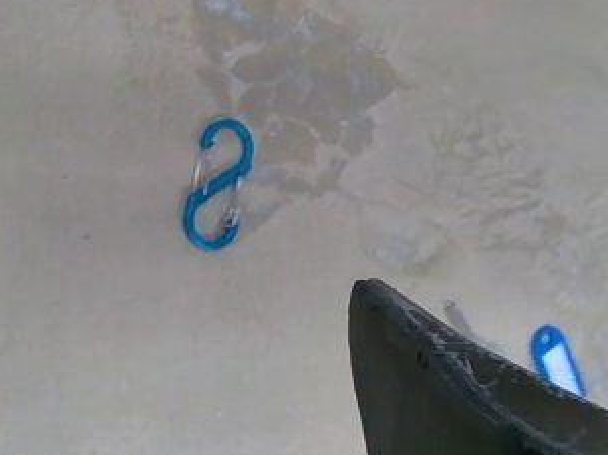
Query: What depth would a depth sensor at the camera report for the spot at pixel [478, 409] (centimeters)?
Result: 9.0 cm from the camera.
Query: what is distance of the spot at pixel [75, 87] to the camera
Use centimeters.
Result: About 27.7 cm.
Query: I'd like the distance from the camera to the spot at pixel [526, 204]. Use centimeters.
Result: The depth is 40.4 cm.
